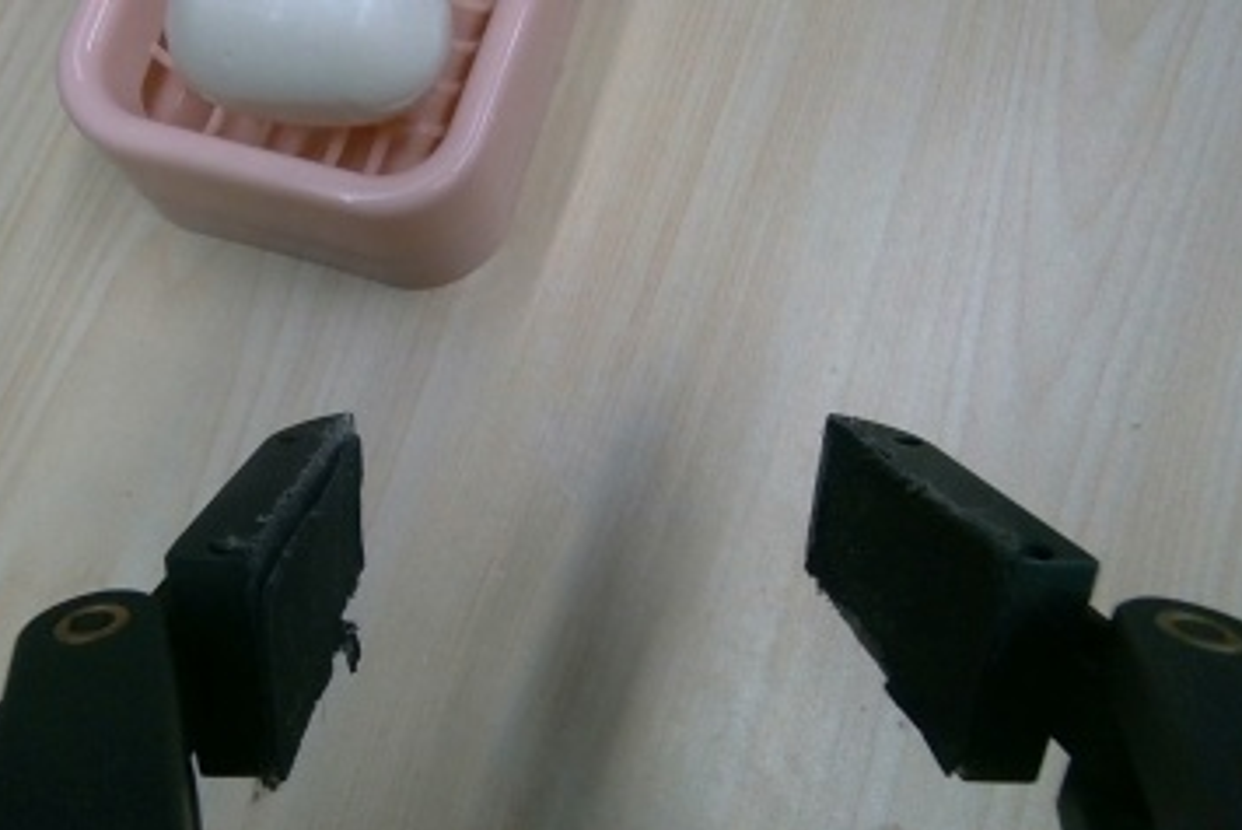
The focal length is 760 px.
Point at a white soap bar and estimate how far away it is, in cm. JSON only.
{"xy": [306, 61], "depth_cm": 12.7}
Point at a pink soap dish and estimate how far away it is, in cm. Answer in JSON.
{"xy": [383, 201], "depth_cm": 13.2}
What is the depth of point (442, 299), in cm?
16.2
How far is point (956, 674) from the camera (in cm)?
7.3
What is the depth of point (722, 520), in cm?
15.1
